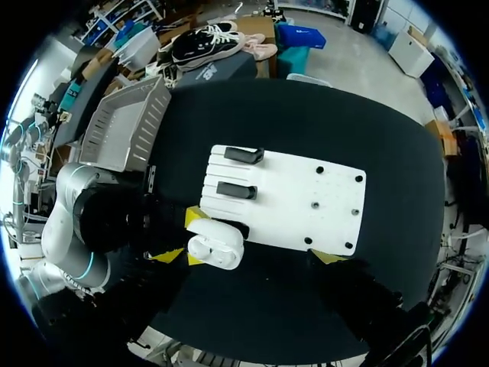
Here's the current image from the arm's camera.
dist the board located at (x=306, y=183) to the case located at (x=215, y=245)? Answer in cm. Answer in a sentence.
I get 19 cm.
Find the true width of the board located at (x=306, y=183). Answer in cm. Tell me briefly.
Something like 16 cm.
